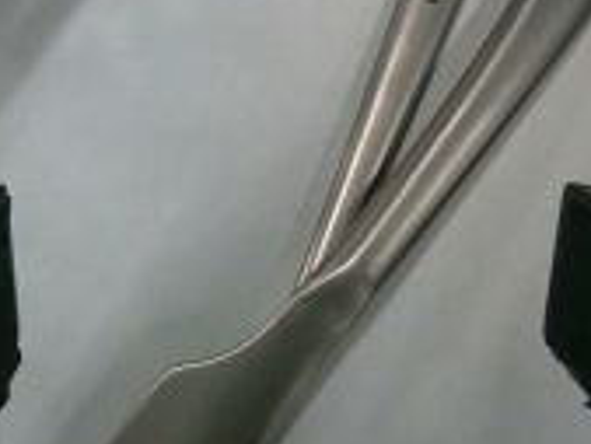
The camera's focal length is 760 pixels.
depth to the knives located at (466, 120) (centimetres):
15
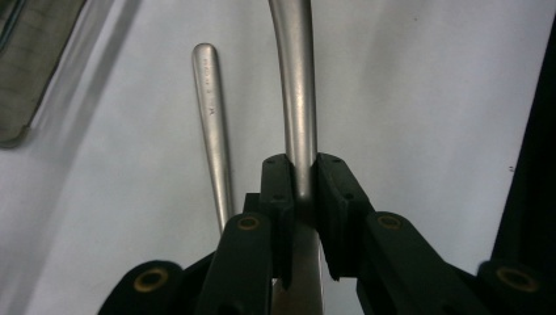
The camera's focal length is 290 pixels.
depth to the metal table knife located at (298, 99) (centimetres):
9
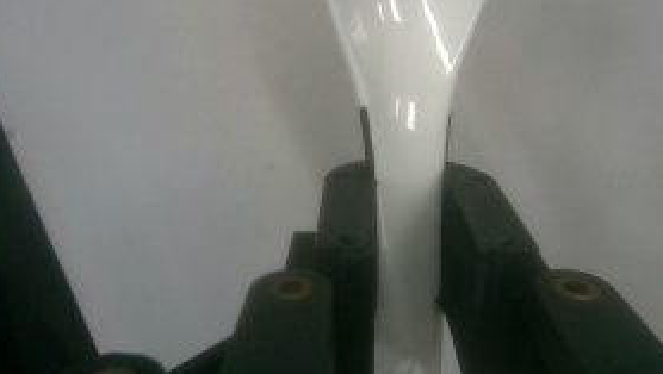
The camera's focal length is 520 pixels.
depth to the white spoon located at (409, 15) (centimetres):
8
